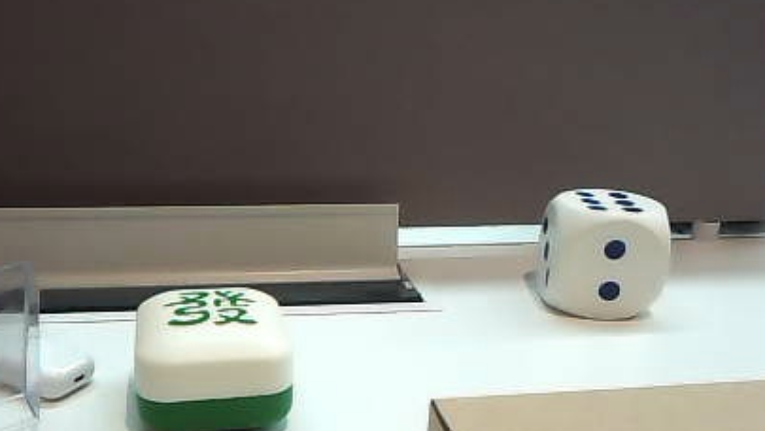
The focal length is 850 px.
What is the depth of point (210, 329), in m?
0.462
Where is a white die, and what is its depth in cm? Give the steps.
Pixel: (605, 237)
Endpoints: (539, 254), (669, 254)
Span in pixels = 669 - 539 = 130 px
True span ~ 9.3 cm
Depth = focal length * true span / span in pixels = 850 * 9.3 / 130 = 60.8 cm
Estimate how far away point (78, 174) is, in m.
0.710
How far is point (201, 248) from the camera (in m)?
0.709
